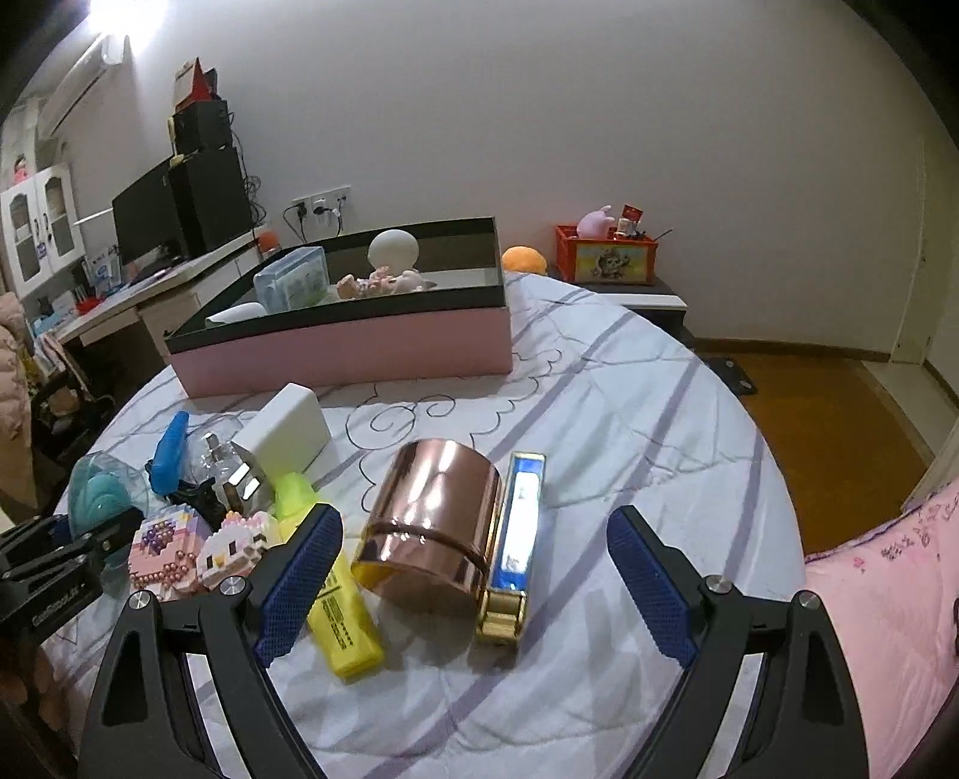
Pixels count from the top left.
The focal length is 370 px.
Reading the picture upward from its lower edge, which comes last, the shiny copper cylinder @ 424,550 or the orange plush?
the orange plush

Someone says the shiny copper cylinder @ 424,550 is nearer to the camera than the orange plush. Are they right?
yes

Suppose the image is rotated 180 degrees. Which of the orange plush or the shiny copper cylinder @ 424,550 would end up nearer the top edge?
the shiny copper cylinder

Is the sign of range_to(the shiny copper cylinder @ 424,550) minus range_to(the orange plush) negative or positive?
negative

